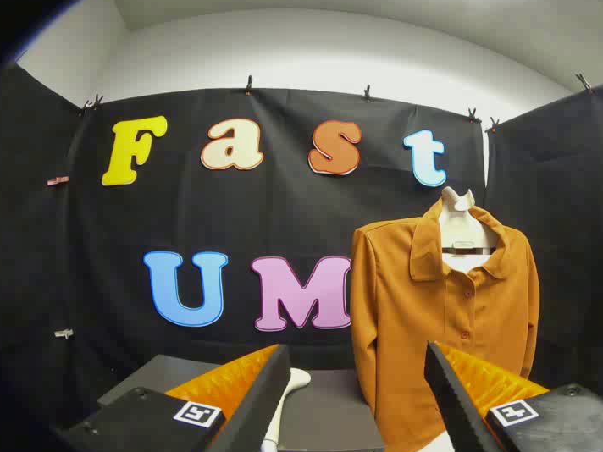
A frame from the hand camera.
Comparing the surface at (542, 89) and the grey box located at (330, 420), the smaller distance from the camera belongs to the grey box located at (330, 420).
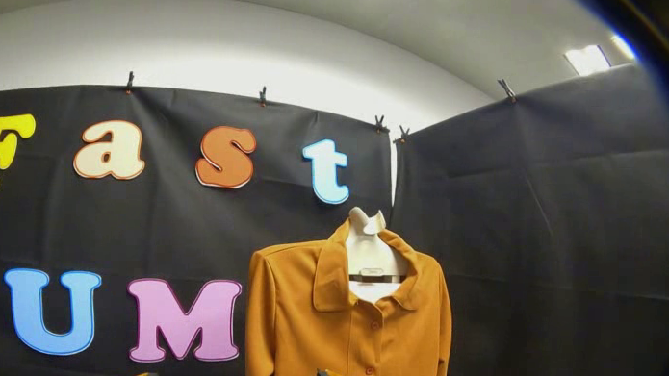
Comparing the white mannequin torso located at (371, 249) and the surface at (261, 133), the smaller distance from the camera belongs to the white mannequin torso located at (371, 249).
